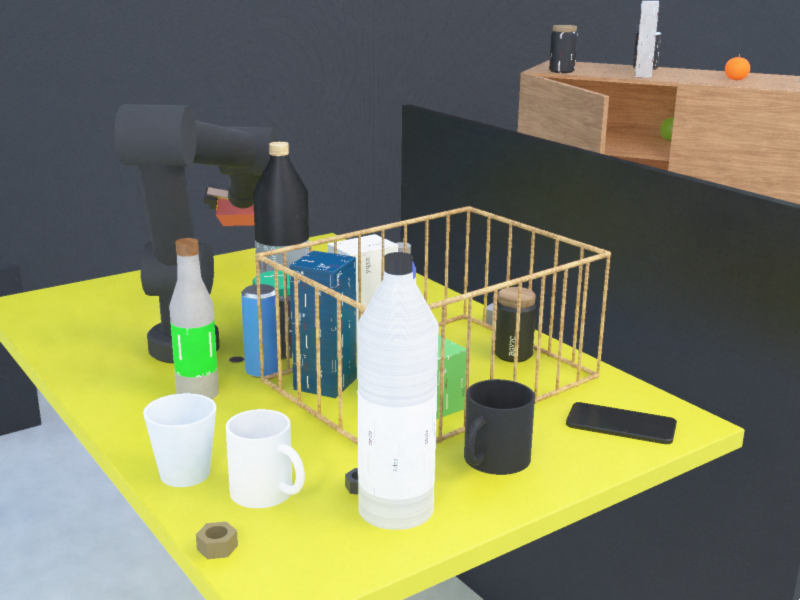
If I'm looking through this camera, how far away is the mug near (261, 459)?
1.12 meters.

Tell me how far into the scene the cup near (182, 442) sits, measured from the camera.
1.15 meters.

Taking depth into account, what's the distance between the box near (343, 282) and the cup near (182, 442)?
0.34 meters.

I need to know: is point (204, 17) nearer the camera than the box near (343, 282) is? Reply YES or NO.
NO.

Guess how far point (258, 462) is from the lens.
1.12 meters.

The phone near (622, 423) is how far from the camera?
1.33 meters.

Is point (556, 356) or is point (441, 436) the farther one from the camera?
Point (556, 356).

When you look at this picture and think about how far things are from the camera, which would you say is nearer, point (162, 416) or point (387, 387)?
Point (387, 387).

